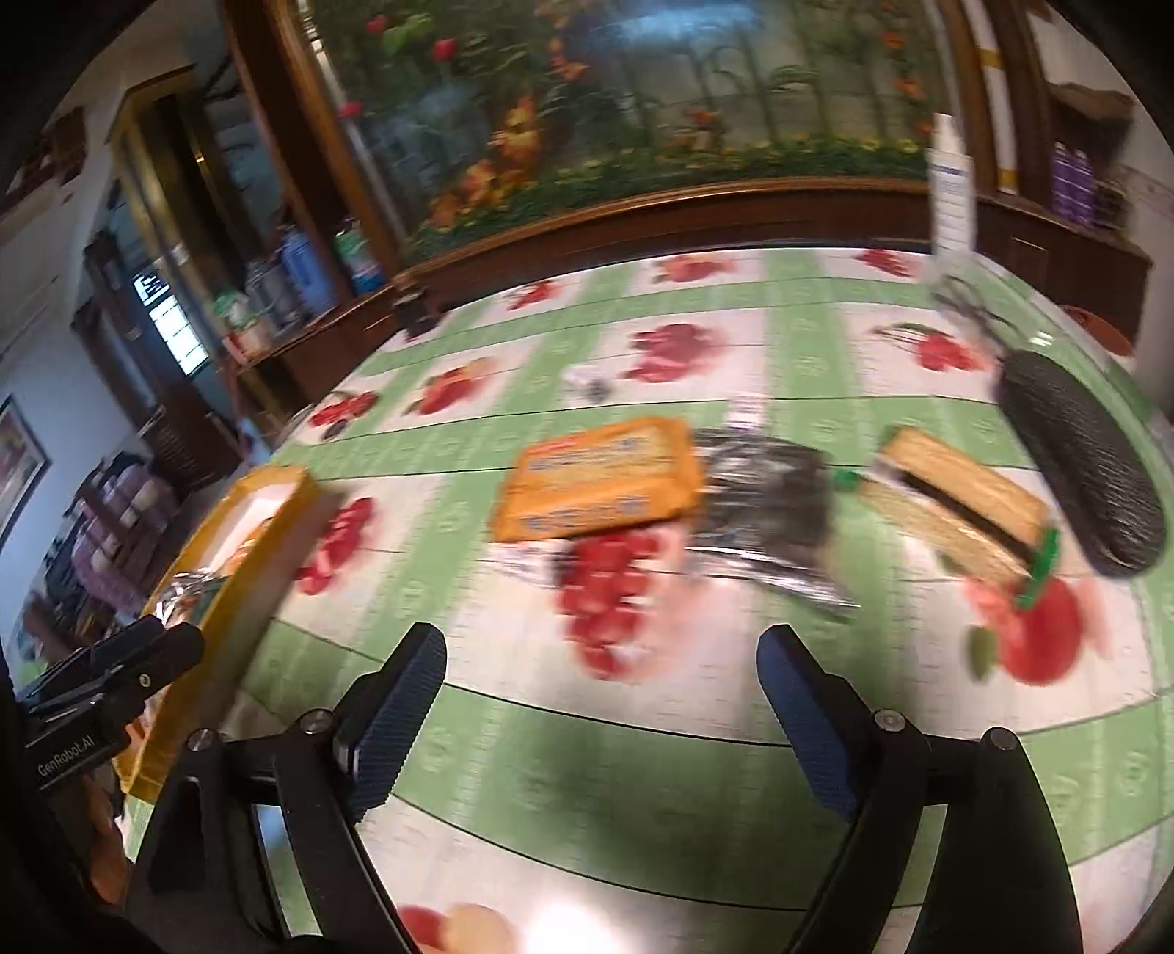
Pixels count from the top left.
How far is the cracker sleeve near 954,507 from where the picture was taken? 14.4 cm or so.
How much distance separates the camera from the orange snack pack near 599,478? The camera is 20.6 cm from the orange snack pack near 599,478.
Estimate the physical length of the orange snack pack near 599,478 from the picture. That's around 9.8 cm.
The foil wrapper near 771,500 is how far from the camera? It's 17.2 cm away.
